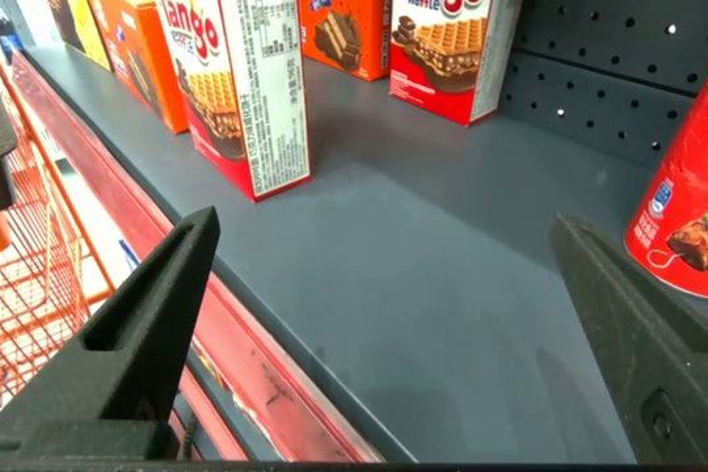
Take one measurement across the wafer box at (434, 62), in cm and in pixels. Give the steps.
Real size ≈ 10.6 cm
Endpoints: (391, 62), (506, 62)
Size in pixels = 506 - 391 = 115 px
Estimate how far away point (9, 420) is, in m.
0.064
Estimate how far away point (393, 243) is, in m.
0.260
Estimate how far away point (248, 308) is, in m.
0.236
